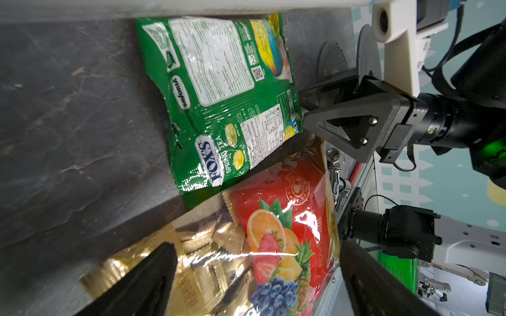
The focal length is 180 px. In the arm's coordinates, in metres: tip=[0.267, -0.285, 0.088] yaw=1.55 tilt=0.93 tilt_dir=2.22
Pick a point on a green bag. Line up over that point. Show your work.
Green bag: pixel (218, 68)
Spot straight below the gripper: (198, 226)
Gap right in the image ≈ 0.012 m
Gap up in the image ≈ 0.118 m
Image right, in the arm's axes = (cos(yaw), sin(yaw)) = (cos(1.55), sin(1.55)) = (0.021, 1.000)
Image up, in the arm's axes = (-sin(yaw), cos(yaw)) = (-1.000, 0.021)
Move = gap right * image right + gap up * image up = 0.012 * (0.021, 1.000) + 0.118 * (-1.000, 0.021) = (-0.118, 0.014) m
New position = tip + move = (0.267, -0.285) + (-0.118, 0.014) = (0.149, -0.271) m
Length of the move = sqrt((-0.118)^2 + 0.014^2) = 0.119 m
Lined up to begin with (within 0.02 m)? 0.119 >= 0.02, so no
